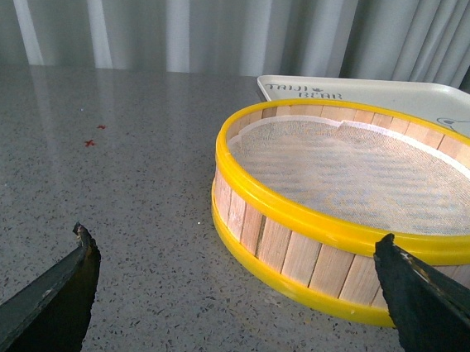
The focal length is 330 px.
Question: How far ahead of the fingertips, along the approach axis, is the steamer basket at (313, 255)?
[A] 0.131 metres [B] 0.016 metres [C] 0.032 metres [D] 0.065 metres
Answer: D

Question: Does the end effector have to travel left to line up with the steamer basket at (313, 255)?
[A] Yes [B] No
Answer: B

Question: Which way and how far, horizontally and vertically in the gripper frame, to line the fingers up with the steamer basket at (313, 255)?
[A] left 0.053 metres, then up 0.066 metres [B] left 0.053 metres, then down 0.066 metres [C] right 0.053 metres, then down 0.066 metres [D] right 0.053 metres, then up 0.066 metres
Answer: C

